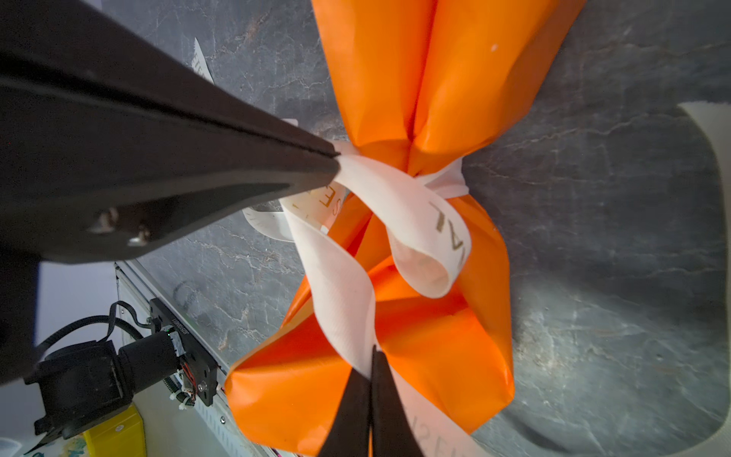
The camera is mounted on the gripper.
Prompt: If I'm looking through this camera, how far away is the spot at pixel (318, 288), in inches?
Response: About 3.5 inches.

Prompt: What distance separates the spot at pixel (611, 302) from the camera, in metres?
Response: It's roughly 0.112 metres from the lens.

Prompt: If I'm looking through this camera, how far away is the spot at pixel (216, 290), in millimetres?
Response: About 314 millimetres.

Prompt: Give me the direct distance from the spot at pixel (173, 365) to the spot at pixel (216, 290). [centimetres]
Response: Roughly 15.4 centimetres.

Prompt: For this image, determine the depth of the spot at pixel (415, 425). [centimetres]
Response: Its depth is about 8.6 centimetres.

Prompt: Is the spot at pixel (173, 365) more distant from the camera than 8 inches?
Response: yes

